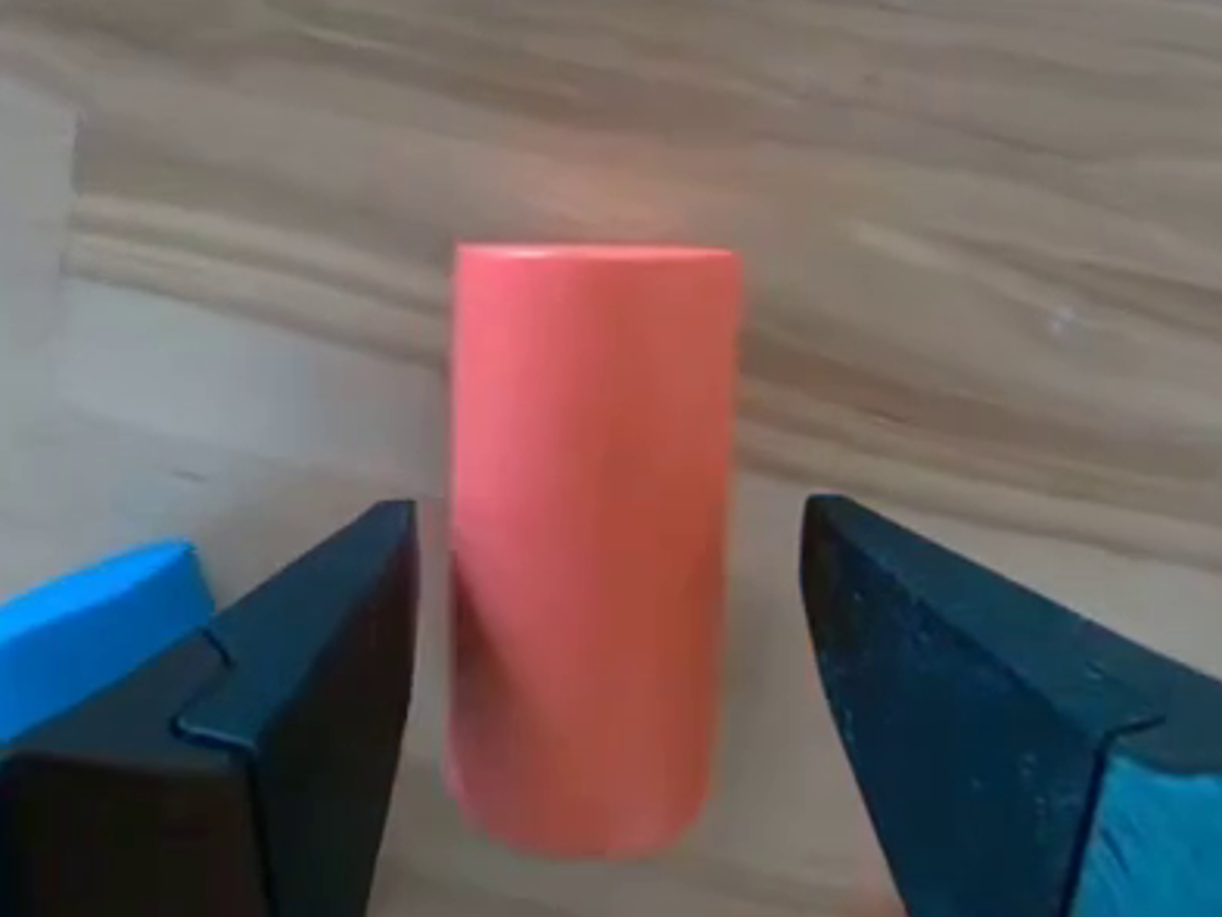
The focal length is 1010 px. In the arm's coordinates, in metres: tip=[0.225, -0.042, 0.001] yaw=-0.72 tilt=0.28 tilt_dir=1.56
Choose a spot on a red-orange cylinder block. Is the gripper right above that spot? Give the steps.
Red-orange cylinder block: pixel (595, 477)
Where the gripper would land: (623, 537)
Gap right in the image ≈ -0.001 m
Gap up in the image ≈ 0.011 m
Image right, in the arm's axes = (cos(yaw), sin(yaw)) = (cos(-0.72), sin(-0.72)) = (0.752, -0.659)
Image up, in the arm's axes = (-sin(yaw), cos(yaw)) = (0.659, 0.752)
Move = gap right * image right + gap up * image up = -0.001 * (0.752, -0.659) + 0.011 * (0.659, 0.752) = (0.006, 0.009) m
Goal = tip + move = (0.225, -0.042) + (0.006, 0.009) = (0.231, -0.033) m
Distance to move = sqrt(0.006^2 + 0.009^2) = 0.011 m
Lined up (within 0.02 m)? 0.011 < 0.02, so yes
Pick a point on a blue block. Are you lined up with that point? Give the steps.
Blue block: pixel (73, 641)
Where the gripper would land: (623, 537)
Gap right in the image ≈ -0.062 m
Gap up in the image ≈ -0.013 m
Image right, in the arm's axes = (cos(yaw), sin(yaw)) = (cos(-0.72), sin(-0.72)) = (0.752, -0.659)
Image up, in the arm's axes = (-sin(yaw), cos(yaw)) = (0.659, 0.752)
Move = gap right * image right + gap up * image up = -0.062 * (0.752, -0.659) + (-0.013) * (0.659, 0.752) = (-0.055, 0.031) m
Goal = tip + move = (0.225, -0.042) + (-0.055, 0.031) = (0.170, -0.011) m
Distance to move = sqrt((-0.055)^2 + 0.031^2) = 0.063 m
Lined up (within 0.02 m)? 0.063 >= 0.02, so no
